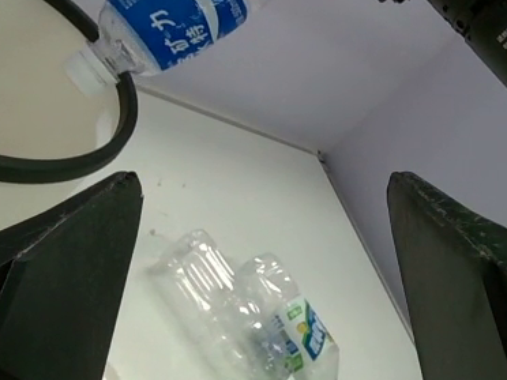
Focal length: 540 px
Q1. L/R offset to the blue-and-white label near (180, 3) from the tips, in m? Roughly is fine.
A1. Around 0.05 metres left.

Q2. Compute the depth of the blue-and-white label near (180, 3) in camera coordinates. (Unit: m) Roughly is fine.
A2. It's 0.31 metres away.

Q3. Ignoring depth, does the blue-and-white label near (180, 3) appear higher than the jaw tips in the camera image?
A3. Yes.

